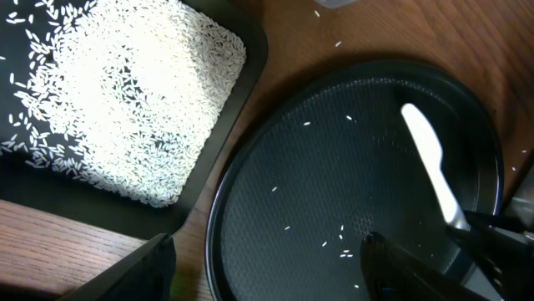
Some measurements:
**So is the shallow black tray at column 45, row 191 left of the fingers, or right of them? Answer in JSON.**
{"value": "left"}

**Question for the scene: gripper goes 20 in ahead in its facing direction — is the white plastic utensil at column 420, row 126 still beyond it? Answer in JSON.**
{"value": false}

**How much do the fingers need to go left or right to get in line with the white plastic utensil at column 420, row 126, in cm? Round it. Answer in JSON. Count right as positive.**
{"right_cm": 16}

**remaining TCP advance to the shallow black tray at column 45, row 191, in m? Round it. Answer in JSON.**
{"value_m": 0.10}

